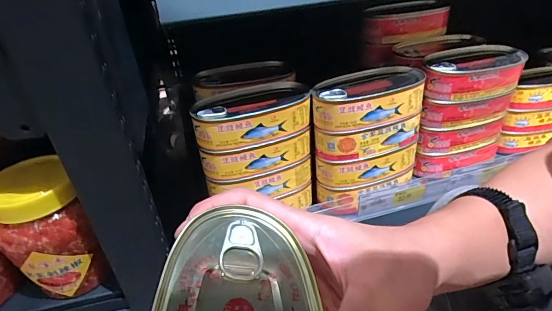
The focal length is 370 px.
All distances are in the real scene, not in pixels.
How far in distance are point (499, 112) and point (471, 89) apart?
0.081 meters

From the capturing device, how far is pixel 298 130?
0.444m

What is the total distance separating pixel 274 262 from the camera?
17.9 centimetres

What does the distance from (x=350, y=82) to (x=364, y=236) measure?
300 mm

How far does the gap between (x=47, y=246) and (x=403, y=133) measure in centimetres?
42.3

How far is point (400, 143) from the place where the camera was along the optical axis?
0.468 metres

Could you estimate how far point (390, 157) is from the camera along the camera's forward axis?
1.557ft

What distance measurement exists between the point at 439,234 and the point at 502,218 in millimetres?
63

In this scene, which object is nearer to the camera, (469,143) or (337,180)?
(337,180)

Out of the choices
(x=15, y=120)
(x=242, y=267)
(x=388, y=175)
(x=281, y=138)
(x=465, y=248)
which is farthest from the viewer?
(x=388, y=175)

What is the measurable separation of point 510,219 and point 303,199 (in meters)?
0.274

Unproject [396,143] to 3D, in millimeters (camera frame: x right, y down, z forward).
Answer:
(153, -15, 466)

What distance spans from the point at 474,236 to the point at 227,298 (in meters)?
0.182

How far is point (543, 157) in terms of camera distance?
31.4 cm

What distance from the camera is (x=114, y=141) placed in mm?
333

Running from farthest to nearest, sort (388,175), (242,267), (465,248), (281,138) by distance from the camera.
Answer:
(388,175) > (281,138) > (465,248) > (242,267)

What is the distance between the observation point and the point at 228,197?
0.206m

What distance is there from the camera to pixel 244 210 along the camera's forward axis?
7.58 inches

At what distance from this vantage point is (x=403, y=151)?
0.477m

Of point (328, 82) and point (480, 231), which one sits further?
point (328, 82)

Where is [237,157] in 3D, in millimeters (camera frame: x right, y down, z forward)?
(-45, 2, 429)

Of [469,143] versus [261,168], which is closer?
[261,168]

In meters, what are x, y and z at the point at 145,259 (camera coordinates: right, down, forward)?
(-0.147, 0.117, 0.414)
